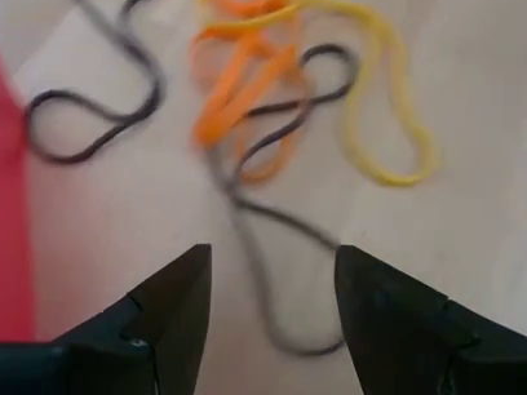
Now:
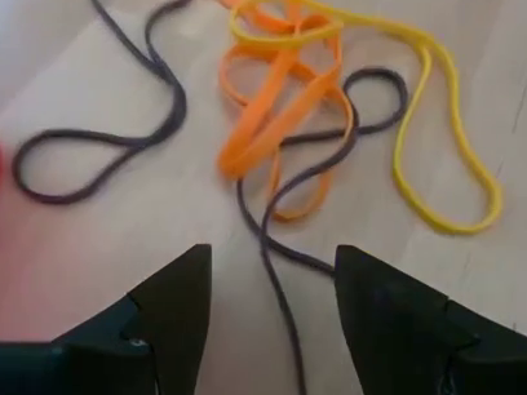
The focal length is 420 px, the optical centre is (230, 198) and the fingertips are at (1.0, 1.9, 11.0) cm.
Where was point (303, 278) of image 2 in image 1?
[267, 230]
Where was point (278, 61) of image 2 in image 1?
[242, 41]
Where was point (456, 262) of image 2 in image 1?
[396, 212]
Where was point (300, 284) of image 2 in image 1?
[266, 237]
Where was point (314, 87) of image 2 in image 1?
[274, 64]
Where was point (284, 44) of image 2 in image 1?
[248, 26]
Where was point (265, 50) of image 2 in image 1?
[231, 32]
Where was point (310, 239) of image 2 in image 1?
[272, 195]
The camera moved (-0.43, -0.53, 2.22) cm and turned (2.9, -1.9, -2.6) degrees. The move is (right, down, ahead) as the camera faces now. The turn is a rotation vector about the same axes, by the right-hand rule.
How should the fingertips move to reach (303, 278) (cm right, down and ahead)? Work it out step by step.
In image 1: (267, 230)
Lens distortion: small
Corrected for the turn = (267, 230) rotated by (-2.9, 1.9, 2.6) degrees = (279, 254)
Shift in x = 279 − 303 = -24 px
Pixels from centre = 279 − 230 = 49 px
Depth = (focal length × move right − pixels from centre × move ahead) ÷ shift = (420 × (-0.43) − 49 × 2.22) ÷ (-24) = (-180.6 − 108.78) ÷ (-24) = -289.38 ÷ (-24) = 12.1 cm
Right of the camera = (x − centre x) × depth ÷ focal length = (303 − 230) × 12.1 ÷ 420 = 2.1 cm
Down from the camera = (y − centre y) × depth ÷ focal length = (278 − 198) × 12.1 ÷ 420 = 2.3 cm
Offset = (right, down, depth) − fingertips = (2.1, 2.3, 12.1) − (1.0, 1.9, 11.0) = (1.1, 0.4, 1.1) cm
Would the fingertips close on that exact spot? maybe
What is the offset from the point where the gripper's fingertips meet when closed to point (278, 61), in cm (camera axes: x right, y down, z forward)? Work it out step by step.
In image 1: (242, 41)
Lens distortion: small
Corrected for the turn = (242, 41) rotated by (-2.9, 1.9, 2.6) degrees = (262, 66)
Shift in x = 262 − 278 = -16 px
Pixels from centre = 262 − 230 = 32 px
Depth = (focal length × move right − pixels from centre × move ahead) ÷ shift = (420 × (-0.43) − 32 × 2.22) ÷ (-16) = (-180.6 − 71.04) ÷ (-16) = -251.64 ÷ (-16) = 15.7 cm
Right of the camera = (x − centre x) × depth ÷ focal length = (278 − 230) × 15.7 ÷ 420 = 1.8 cm
Down from the camera = (y − centre y) × depth ÷ focal length = (61 − 198) × 15.7 ÷ 420 = -5.1 cm
Offset = (right, down, depth) − fingertips = (1.8, -5.1, 15.7) − (1.0, 1.9, 11.0) = (0.8, -7.0, 4.7) cm
Would the fingertips close on that exact spot? no
